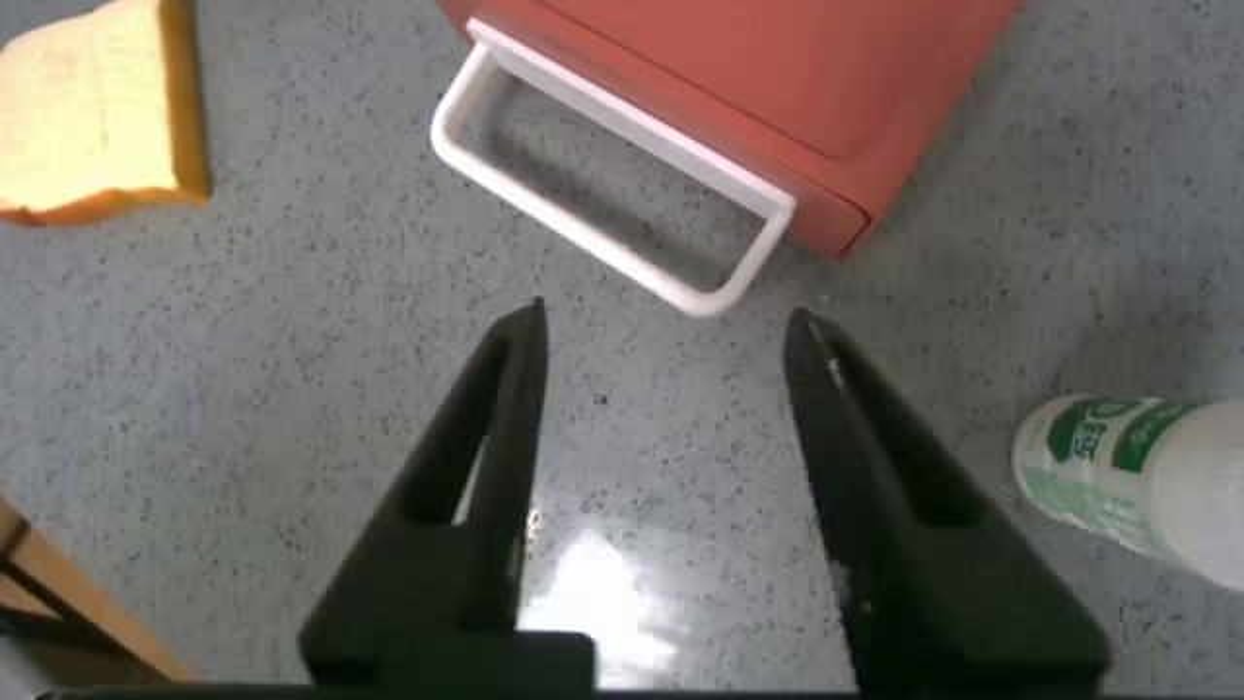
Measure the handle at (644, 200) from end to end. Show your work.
True size ≈ 14.8 cm
Opposite edges: (449, 88), (759, 266)
Size in the image = √((759 - 449)² + (266 - 88)²) = 357 px
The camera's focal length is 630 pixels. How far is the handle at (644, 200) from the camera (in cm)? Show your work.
Distance = focal length × true size / size in the image = 630 × 14.8 / 357 = 26.1 cm
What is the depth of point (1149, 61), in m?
0.26
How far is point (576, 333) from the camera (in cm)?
29.4
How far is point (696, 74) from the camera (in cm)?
21.0
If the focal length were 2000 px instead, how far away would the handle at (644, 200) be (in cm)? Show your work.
Distance = focal length × true size / size in the image = 2000 × 14.8 / 357 = 82.9 cm
